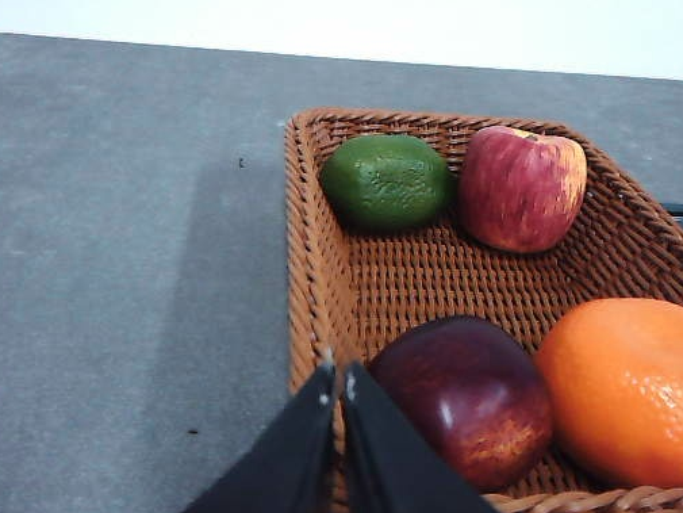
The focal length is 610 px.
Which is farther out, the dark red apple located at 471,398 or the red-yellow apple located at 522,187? the red-yellow apple
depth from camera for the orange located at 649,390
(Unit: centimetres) around 21 cm
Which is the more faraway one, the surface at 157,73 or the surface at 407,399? the surface at 157,73
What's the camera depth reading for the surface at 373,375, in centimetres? around 21 cm
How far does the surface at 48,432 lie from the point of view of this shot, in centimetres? around 25 cm
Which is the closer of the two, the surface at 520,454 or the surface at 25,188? the surface at 520,454
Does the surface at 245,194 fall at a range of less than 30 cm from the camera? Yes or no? no
